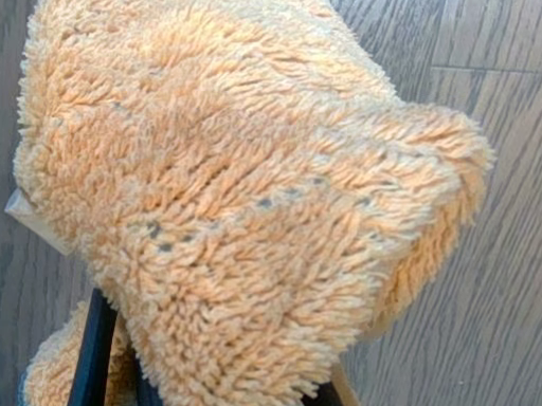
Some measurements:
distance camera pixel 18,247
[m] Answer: The distance between the lens and pixel 18,247 is 0.417 m.
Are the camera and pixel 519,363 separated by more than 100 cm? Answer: no
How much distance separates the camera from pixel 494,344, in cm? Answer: The distance from the camera to pixel 494,344 is 49.5 cm.
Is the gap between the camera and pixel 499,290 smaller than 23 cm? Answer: no
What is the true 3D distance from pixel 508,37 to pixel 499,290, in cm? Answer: The 3D distance between pixel 508,37 and pixel 499,290 comes to 16.1 cm.
